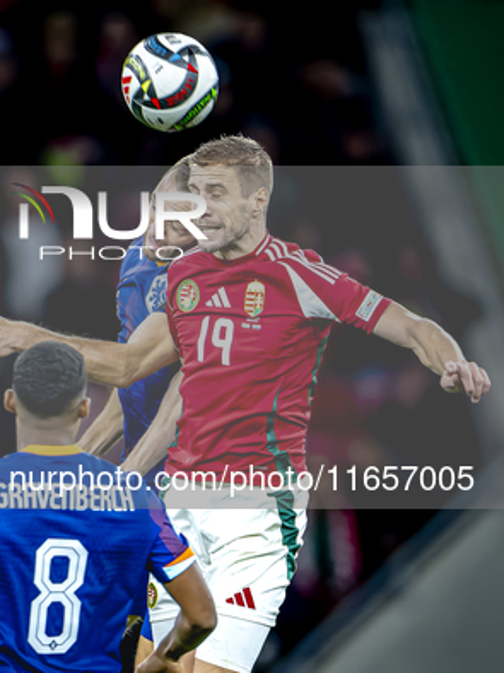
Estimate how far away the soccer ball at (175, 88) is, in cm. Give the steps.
Edge pixels: (171, 32), (170, 133)
True size ≈ 19.1 cm
Size in the image = √((171 − 170)² + (133 − 32)²) = 101 px
Focal length ≈ 10330 px
Distance = focal length × true size ÷ size in the image = 10330 × 19.1 ÷ 101 = 1953.5 cm
